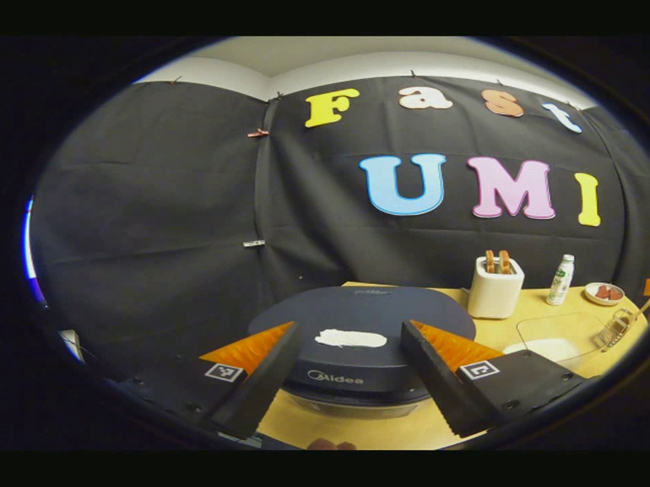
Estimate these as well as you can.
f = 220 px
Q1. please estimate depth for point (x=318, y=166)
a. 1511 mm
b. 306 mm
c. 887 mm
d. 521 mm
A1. c

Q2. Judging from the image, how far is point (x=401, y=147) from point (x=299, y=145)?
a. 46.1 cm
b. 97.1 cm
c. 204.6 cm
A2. a

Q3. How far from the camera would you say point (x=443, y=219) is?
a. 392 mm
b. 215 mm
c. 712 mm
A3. c

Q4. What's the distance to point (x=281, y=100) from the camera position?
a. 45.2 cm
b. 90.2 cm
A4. b

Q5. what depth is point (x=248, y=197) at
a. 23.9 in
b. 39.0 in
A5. b

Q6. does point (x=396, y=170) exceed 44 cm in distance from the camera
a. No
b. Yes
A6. b

